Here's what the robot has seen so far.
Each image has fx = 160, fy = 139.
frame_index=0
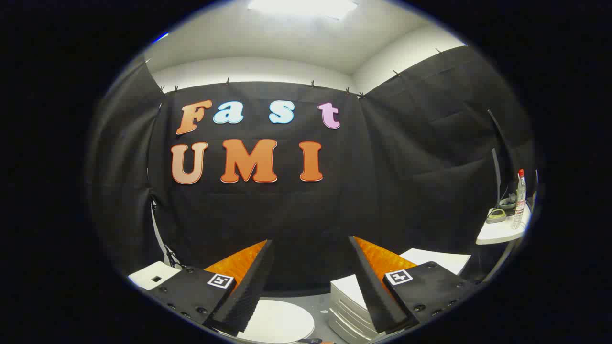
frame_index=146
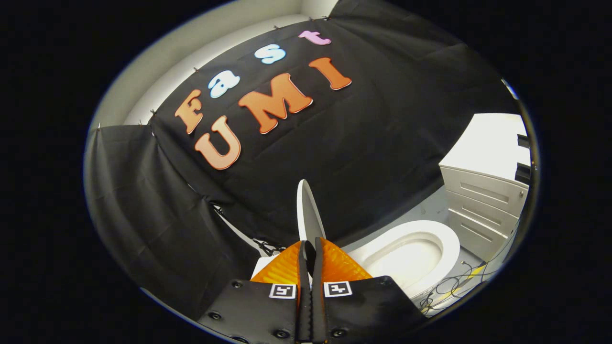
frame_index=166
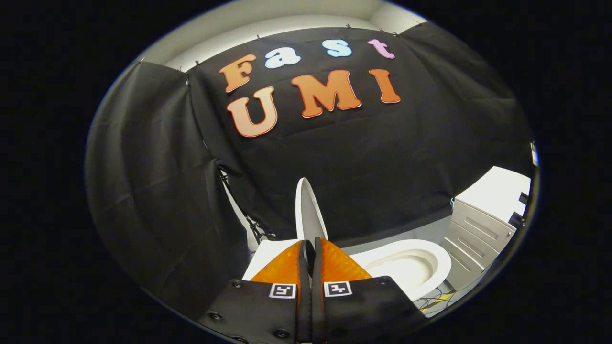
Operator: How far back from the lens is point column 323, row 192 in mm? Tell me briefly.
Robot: Point column 323, row 192 sits 1118 mm from the camera.
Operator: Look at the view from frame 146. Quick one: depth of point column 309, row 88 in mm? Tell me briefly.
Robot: Point column 309, row 88 is at a depth of 860 mm.
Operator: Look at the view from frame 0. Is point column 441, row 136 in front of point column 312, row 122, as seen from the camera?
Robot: yes
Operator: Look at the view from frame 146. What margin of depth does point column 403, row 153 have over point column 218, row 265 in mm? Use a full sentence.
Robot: Depth-wise, point column 403, row 153 exceeds point column 218, row 265 by 278 mm.
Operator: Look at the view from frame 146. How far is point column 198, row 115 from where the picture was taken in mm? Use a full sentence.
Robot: Measured from the camera, point column 198, row 115 is 811 mm away.
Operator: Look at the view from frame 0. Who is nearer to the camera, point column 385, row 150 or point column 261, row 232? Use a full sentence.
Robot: The nearer to the camera, of point column 385, row 150 and point column 261, row 232, is point column 261, row 232.
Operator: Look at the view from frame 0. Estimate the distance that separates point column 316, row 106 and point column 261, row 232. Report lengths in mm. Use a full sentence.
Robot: The distance from point column 316, row 106 to point column 261, row 232 is 1273 mm.
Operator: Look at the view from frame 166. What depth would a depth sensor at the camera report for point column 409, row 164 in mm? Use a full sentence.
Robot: Measured from the camera, point column 409, row 164 is 1020 mm away.
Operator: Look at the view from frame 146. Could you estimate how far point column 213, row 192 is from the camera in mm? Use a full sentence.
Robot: From where the picture was taken, point column 213, row 192 is about 1033 mm away.
